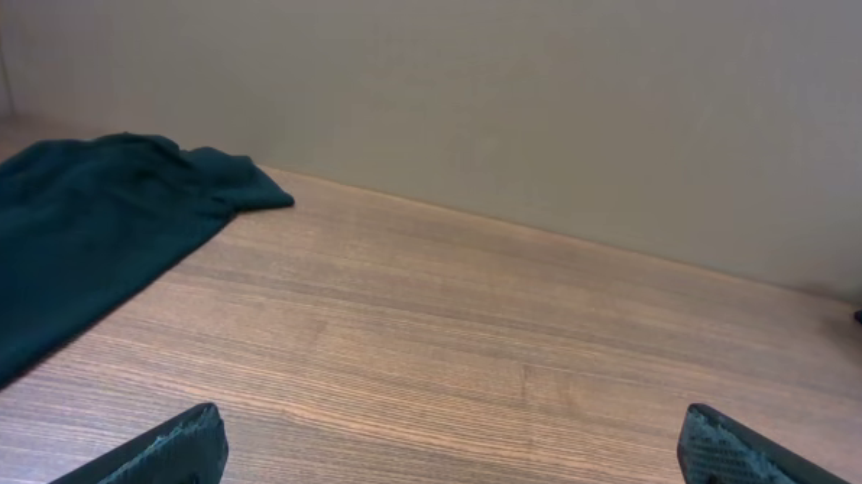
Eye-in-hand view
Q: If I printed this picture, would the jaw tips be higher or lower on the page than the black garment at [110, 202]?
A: lower
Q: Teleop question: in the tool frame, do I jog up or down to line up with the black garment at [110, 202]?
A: down
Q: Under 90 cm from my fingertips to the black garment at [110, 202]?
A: yes
